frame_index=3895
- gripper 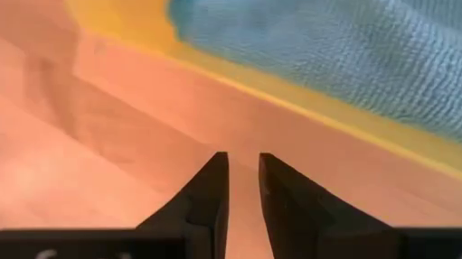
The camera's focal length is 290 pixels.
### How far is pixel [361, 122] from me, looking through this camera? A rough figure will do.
About 14 cm.

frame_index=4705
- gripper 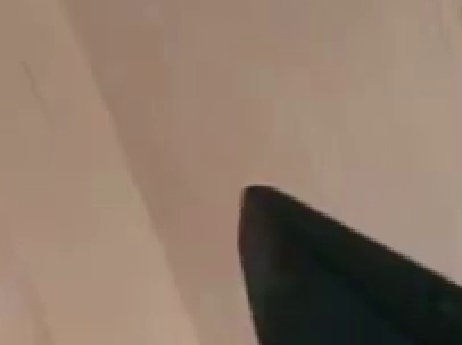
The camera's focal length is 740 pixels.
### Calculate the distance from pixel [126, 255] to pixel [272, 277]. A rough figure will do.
Somewhere around 13 cm.

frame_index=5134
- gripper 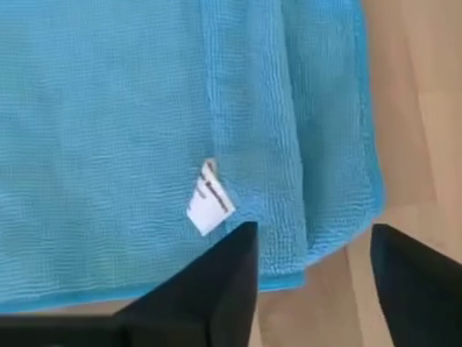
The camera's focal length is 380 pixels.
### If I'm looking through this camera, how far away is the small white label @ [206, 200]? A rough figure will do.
The camera is 17 cm from the small white label @ [206, 200].

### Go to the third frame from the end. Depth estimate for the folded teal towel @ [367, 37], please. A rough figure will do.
The depth is 13 cm.

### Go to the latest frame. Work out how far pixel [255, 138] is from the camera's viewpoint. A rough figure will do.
Roughly 16 cm.

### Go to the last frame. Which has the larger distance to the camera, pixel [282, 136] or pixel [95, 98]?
Looks like pixel [95, 98].

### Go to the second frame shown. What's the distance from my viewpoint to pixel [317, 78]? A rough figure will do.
It's roughly 20 cm from the lens.

